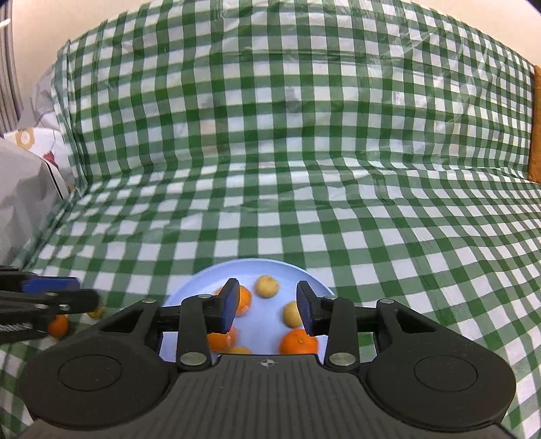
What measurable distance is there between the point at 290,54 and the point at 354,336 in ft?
1.739

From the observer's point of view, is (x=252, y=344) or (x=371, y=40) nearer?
(x=252, y=344)

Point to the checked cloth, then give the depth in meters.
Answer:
[304,168], 0.494 meters

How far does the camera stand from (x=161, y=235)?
372 millimetres

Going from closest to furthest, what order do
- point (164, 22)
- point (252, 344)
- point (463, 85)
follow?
point (252, 344) → point (164, 22) → point (463, 85)

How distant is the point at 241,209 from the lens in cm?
41.2

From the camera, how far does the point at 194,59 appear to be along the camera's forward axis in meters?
0.418

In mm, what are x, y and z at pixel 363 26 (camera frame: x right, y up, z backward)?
(207, 435, -391)

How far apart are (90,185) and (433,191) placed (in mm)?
794

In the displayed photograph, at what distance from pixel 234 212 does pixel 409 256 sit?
278 mm

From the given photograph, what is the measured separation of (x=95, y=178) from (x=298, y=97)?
52.2 centimetres

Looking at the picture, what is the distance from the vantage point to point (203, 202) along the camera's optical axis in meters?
0.440

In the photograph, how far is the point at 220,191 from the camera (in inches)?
18.05

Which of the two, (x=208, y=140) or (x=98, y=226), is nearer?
(x=98, y=226)

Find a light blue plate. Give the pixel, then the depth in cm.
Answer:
(210,280), 28.9 cm

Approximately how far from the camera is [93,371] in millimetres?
42

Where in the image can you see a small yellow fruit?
(96, 311)

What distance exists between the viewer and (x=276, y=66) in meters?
0.442

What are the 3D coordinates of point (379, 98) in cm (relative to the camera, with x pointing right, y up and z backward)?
(24.3, 27.9, -46.4)

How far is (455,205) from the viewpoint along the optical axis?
0.406 m
